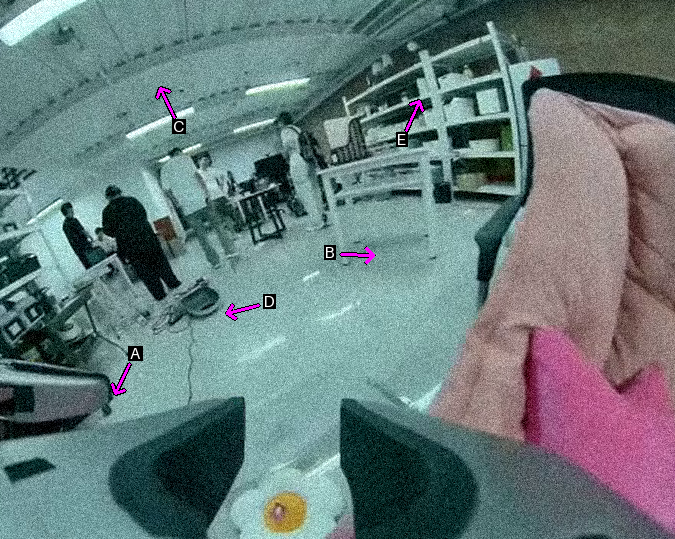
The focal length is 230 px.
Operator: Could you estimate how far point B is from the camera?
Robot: About 201 cm.
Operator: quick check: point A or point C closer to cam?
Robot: Point A.
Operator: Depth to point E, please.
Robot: About 279 cm.
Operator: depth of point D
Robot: About 163 cm.
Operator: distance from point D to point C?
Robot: About 356 cm.
